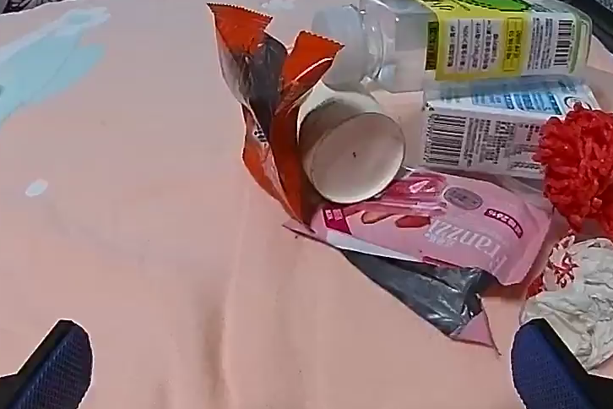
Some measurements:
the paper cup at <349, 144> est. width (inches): 2.1
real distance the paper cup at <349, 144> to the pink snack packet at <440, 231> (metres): 0.063
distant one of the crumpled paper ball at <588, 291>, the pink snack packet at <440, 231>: pink snack packet
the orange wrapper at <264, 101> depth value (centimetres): 23.0
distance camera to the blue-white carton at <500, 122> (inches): 10.3
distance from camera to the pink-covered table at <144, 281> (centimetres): 26.0
